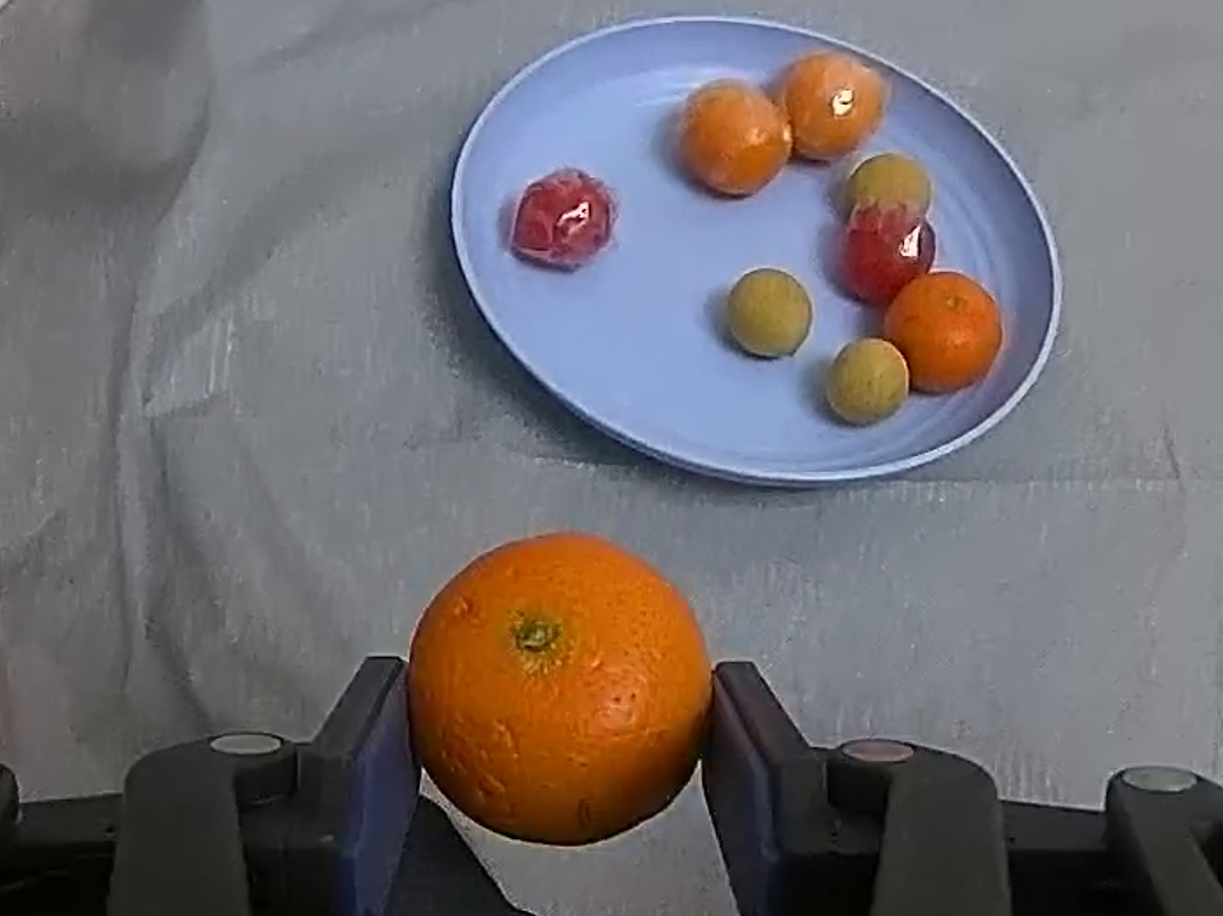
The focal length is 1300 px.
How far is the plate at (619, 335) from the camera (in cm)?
43.0
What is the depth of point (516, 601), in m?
0.140
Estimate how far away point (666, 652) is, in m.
0.138
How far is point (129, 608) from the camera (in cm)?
32.3
